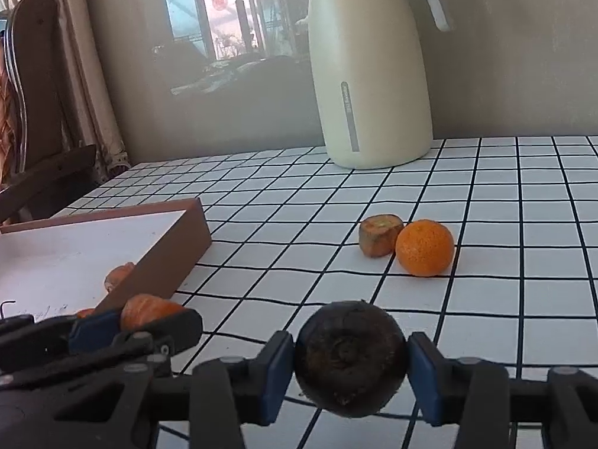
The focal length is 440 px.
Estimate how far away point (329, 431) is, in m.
0.195
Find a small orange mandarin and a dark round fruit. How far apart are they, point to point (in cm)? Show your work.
Small orange mandarin: at (425, 244), depth ≈ 28.2 cm
Dark round fruit: at (349, 362), depth ≈ 12.8 cm
Offset in the image plane ≈ 5.8 cm
Depth offset = 28.2 − 12.8 = 15.4 cm
Straight-line distance = √(offset in the image plane² + depth offset²) = √(5.8² + 15.4²) = 16.5 cm
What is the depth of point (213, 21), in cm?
62.7
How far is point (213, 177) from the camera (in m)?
0.588
